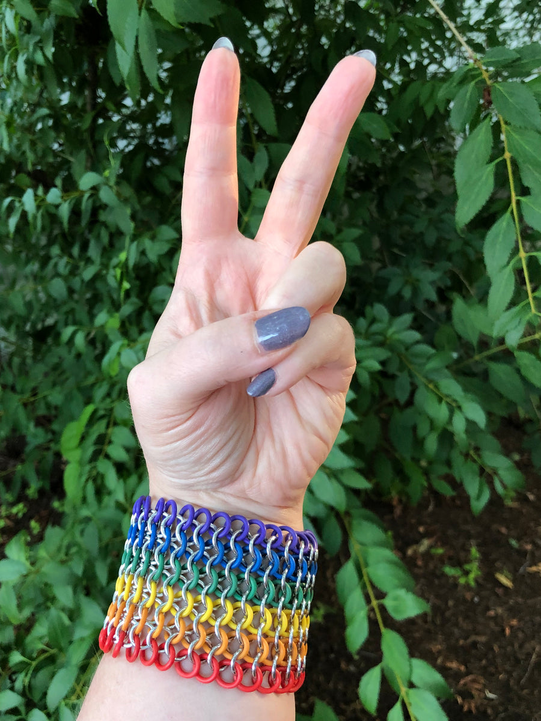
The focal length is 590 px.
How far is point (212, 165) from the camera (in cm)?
23.2
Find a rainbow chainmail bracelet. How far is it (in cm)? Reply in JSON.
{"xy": [214, 598], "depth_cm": 20.8}
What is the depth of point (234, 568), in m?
0.212
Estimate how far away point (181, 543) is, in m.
0.212
